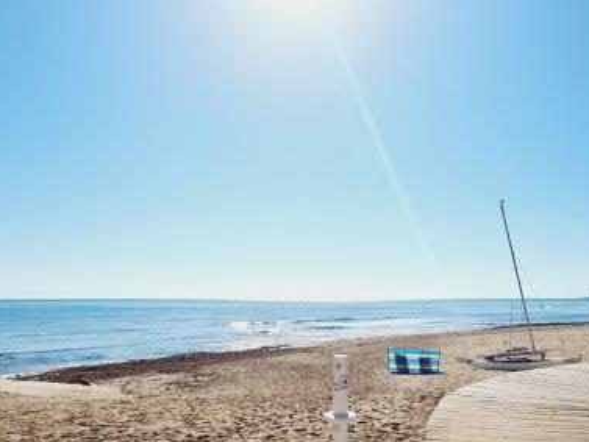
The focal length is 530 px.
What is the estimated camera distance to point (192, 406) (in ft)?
43.5

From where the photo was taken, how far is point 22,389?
16820 mm

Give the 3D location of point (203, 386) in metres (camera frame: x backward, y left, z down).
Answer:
(-20.70, 3.40, 6.60)

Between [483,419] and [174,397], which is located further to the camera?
[174,397]

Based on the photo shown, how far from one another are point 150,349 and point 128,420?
112 ft

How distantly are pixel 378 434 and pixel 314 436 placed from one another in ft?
3.81

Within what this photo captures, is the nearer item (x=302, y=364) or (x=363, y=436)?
(x=363, y=436)

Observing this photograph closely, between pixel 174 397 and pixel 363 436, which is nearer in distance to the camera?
pixel 363 436

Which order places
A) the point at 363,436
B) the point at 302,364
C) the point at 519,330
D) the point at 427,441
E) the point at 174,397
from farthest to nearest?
the point at 519,330, the point at 302,364, the point at 174,397, the point at 363,436, the point at 427,441

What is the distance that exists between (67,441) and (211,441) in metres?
2.72

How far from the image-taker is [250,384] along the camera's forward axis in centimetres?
2031

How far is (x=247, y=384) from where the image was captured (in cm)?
2040

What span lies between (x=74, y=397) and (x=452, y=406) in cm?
1069

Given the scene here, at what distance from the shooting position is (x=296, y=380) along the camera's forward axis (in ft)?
69.4

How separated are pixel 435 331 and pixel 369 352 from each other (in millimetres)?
24818

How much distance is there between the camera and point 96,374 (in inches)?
1080

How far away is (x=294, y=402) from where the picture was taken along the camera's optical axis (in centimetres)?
1362

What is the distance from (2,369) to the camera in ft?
106

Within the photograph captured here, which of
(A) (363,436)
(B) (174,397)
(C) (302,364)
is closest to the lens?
(A) (363,436)

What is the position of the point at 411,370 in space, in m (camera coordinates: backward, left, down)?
(-20.76, -4.83, 6.21)

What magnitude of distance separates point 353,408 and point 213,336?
4600 centimetres

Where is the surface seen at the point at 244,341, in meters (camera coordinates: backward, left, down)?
(-49.37, 4.35, 11.55)

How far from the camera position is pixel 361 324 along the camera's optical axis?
7515 centimetres
